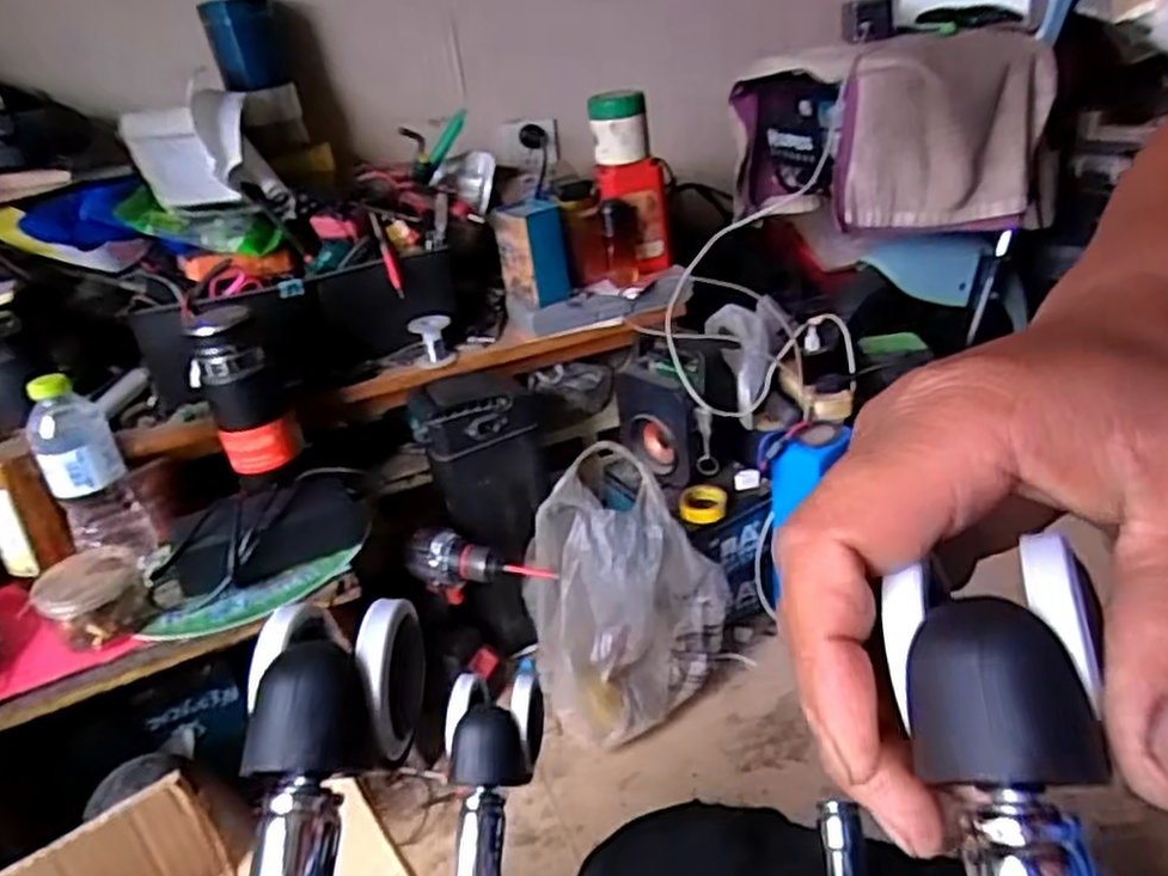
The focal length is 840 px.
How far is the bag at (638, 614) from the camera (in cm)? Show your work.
Edges: (613, 442), (613, 750)
Physical span ≈ 34.5 cm
Span in pixels = 750 − 442 = 308 px
Distance = focal length × physical span ÷ span in pixels = 840 × 34.5 ÷ 308 = 94.1 cm
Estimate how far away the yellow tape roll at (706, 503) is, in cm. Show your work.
Edges: (677, 505), (727, 505)
Physical span ≈ 6.1 cm
Span in pixels = 727 − 677 = 50 px
Distance = focal length × physical span ÷ span in pixels = 840 × 6.1 ÷ 50 = 102.5 cm
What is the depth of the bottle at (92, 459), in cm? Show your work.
Edges: (57, 372), (146, 569)
Physical span ≈ 21.1 cm
Span in pixels = √((146 − 57)² + (569 − 372)²) = 216 px
Distance = focal length × physical span ÷ span in pixels = 840 × 21.1 ÷ 216 = 82.1 cm
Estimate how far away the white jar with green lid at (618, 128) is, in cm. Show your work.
Edges: (618, 90), (618, 166)
Physical span ≈ 9.8 cm
Span in pixels = 166 − 90 = 76 px
Distance = focal length × physical span ÷ span in pixels = 840 × 9.8 ÷ 76 = 108.3 cm
